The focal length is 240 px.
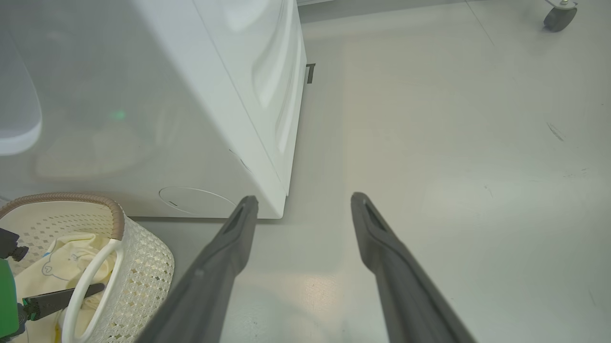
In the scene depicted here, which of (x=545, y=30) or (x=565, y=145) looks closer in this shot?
(x=565, y=145)

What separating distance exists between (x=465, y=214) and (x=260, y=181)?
308 mm

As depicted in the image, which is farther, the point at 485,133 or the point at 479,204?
the point at 485,133

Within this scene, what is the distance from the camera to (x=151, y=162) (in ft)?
0.827

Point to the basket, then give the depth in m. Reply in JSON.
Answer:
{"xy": [138, 266], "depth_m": 0.292}

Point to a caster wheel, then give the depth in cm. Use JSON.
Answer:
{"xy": [556, 14], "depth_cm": 50.6}

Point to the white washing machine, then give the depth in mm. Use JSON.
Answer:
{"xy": [191, 95], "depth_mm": 166}

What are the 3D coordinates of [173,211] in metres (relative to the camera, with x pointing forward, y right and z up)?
(0.378, -0.210, -0.067)

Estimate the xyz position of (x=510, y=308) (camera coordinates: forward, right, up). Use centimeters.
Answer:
(28.2, 25.7, -17.4)

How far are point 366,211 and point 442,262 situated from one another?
0.303 metres

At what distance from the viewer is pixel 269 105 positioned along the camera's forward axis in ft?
1.020

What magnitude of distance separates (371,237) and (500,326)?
1.085 ft

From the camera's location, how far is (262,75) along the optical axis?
290mm

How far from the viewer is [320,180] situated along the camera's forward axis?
43.0cm

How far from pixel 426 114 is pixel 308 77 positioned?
29.3 centimetres

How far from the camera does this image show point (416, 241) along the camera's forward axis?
345 millimetres

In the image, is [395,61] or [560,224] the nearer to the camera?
[560,224]

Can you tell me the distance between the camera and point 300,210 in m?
0.405

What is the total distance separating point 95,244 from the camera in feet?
1.215

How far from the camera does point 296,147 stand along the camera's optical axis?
48.1 centimetres
